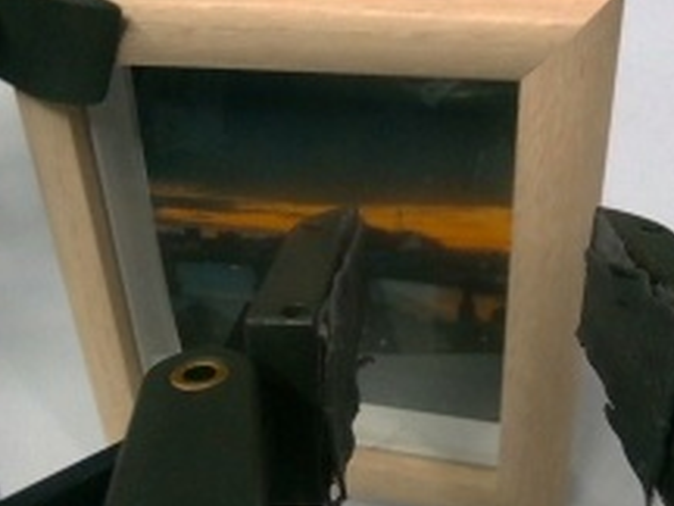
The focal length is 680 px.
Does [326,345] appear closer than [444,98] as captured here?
Yes

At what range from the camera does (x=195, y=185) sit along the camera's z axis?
0.134 metres

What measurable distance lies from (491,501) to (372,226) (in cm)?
7.8

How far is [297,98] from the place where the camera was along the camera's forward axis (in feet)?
0.385

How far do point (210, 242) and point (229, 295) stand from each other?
0.047ft

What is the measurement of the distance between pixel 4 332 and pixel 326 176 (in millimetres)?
168

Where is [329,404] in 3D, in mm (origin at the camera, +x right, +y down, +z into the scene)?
(-1, 16, 74)

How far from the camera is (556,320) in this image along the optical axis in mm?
116

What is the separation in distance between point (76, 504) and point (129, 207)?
0.306ft

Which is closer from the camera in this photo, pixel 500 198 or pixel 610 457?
pixel 500 198

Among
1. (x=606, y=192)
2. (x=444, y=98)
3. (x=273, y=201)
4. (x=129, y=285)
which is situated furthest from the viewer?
(x=606, y=192)

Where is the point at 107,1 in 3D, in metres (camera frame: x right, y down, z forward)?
(-0.033, -0.037, 0.101)

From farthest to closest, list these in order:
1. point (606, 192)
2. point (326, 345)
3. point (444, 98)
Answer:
point (606, 192) → point (444, 98) → point (326, 345)

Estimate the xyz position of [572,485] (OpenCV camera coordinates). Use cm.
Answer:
(6.0, 6.0, 16.9)

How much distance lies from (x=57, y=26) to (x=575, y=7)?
76 millimetres

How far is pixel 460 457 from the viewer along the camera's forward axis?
0.155m

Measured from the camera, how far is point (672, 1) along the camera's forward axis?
0.977 feet

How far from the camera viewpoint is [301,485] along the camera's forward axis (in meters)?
0.076

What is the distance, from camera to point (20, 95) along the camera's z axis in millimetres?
140

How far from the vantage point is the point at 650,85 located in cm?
26.3

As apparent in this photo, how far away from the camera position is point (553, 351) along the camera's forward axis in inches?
4.85

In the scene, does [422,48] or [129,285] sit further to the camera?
[129,285]
